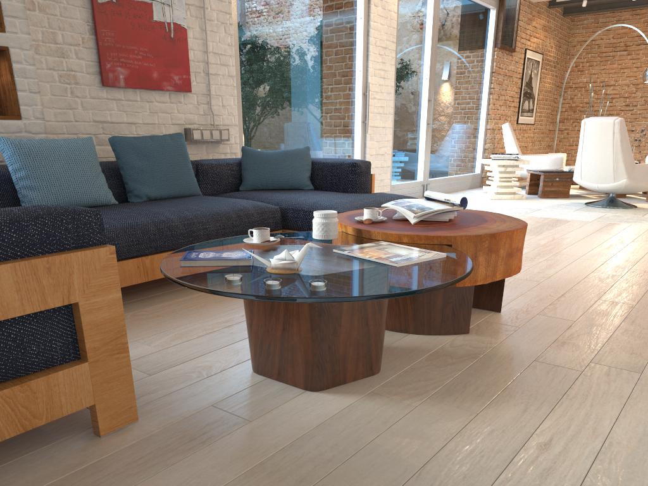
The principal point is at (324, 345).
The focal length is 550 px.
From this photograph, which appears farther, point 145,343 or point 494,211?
point 494,211

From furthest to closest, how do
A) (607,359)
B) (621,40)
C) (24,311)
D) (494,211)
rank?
(621,40)
(494,211)
(607,359)
(24,311)

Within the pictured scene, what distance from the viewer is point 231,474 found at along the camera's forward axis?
1415 mm

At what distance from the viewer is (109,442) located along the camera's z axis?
156 centimetres

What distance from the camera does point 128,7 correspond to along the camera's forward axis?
144 inches

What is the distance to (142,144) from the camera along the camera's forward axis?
3376 millimetres

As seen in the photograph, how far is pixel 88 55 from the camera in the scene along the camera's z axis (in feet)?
11.7

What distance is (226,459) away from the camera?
4.85ft

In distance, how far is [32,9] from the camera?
128 inches

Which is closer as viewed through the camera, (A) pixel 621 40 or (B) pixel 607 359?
(B) pixel 607 359

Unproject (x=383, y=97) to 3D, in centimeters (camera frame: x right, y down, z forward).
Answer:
(67, -283, 629)

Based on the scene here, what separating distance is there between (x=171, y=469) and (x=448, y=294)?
139 cm

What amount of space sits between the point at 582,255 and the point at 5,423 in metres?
3.82

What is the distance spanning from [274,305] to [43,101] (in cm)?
261

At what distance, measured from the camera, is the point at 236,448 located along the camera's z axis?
1.53 m

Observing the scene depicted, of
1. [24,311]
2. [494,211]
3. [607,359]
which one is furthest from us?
[494,211]

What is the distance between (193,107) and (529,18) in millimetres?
7477

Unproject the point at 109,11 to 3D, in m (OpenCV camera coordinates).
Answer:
(-1.39, -2.16, 3.57)

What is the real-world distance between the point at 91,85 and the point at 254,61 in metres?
1.68

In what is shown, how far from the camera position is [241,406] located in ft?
5.80

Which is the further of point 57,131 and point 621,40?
point 621,40

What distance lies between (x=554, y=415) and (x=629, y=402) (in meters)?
0.30

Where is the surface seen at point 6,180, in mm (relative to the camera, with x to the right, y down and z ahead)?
(-1675, -874, 2907)
